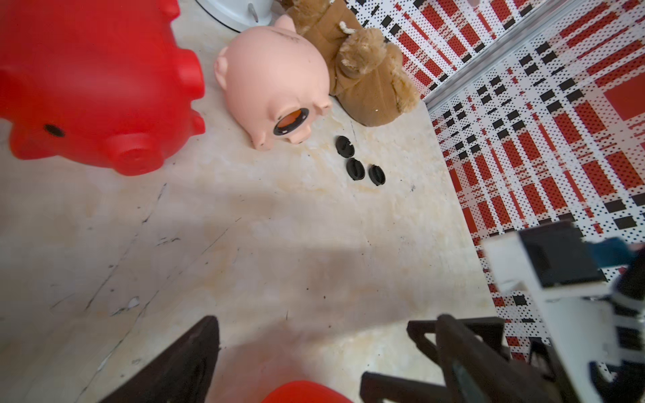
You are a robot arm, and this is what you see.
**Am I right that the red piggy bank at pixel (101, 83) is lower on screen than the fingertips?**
No

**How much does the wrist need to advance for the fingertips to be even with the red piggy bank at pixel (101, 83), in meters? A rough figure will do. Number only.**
0.07

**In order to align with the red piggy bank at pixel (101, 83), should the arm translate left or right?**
left

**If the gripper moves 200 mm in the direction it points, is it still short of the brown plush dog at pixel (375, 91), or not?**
Yes

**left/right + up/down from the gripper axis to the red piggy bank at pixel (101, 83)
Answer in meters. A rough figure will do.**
left by 0.12, then up by 0.09

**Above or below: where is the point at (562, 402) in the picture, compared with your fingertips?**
Below

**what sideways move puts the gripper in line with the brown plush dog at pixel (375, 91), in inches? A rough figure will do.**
right by 3

